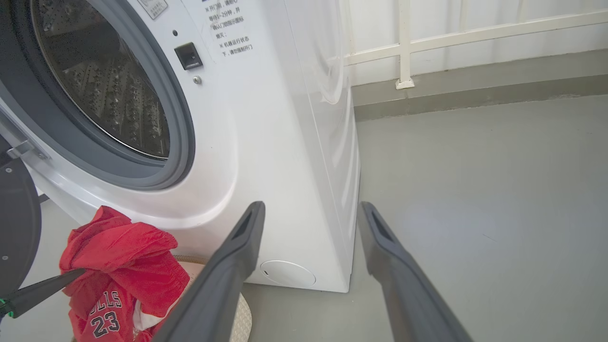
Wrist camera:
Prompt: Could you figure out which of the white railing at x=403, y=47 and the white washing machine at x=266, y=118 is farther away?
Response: The white railing.

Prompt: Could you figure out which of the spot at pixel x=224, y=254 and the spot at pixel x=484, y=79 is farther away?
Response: The spot at pixel x=484, y=79.

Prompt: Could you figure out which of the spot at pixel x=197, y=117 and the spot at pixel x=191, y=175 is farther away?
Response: The spot at pixel x=191, y=175.

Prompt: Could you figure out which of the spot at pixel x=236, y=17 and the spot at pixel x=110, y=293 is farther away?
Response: The spot at pixel x=110, y=293.

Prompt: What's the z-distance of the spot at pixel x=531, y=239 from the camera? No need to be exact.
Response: 43 cm.

